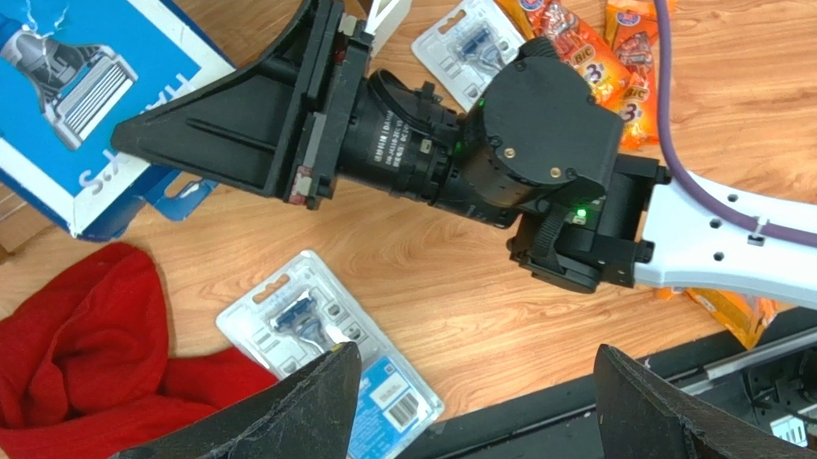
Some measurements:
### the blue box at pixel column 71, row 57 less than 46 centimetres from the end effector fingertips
Yes.

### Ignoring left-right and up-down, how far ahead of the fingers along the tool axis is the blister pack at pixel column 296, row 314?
About 20.0 centimetres.

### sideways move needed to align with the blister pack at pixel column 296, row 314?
Left by 16.4 centimetres.

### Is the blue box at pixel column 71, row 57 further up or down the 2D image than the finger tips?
Up.

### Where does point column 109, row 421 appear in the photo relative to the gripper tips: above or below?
Below.

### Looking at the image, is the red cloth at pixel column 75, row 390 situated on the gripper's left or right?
Left.

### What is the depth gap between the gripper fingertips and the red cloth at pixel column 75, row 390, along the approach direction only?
About 10.4 centimetres.

